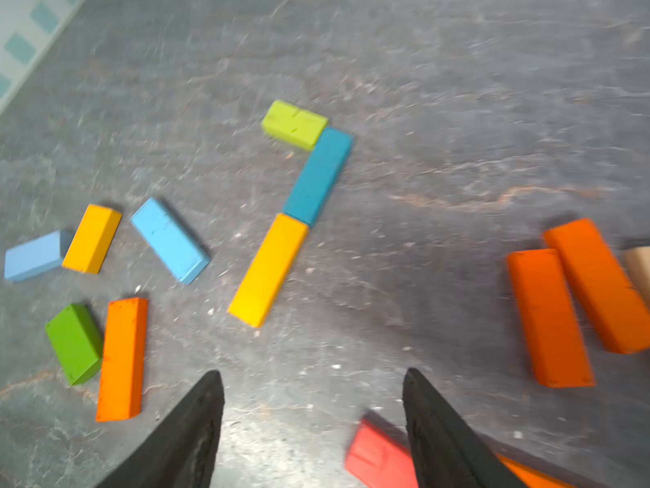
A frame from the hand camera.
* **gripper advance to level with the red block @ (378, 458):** 0.04 metres.
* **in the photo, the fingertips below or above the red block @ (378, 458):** Above.
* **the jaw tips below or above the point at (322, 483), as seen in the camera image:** Above.
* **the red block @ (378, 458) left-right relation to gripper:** Right.
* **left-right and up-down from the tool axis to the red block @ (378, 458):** Right by 0.04 metres / down by 0.12 metres.
